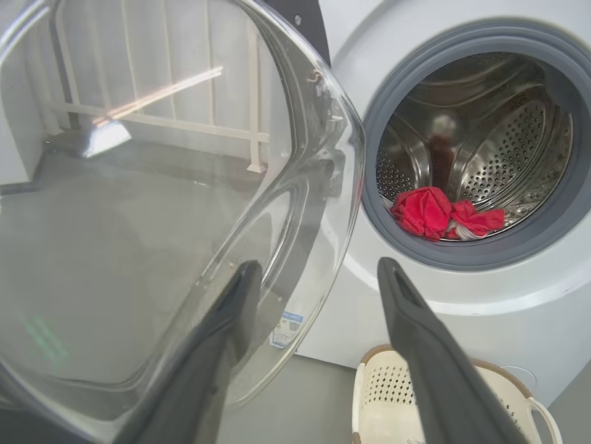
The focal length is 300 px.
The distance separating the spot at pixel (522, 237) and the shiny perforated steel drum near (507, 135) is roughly 27 cm.
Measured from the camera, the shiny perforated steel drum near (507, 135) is 56 cm away.
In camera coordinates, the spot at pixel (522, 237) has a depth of 41 cm.
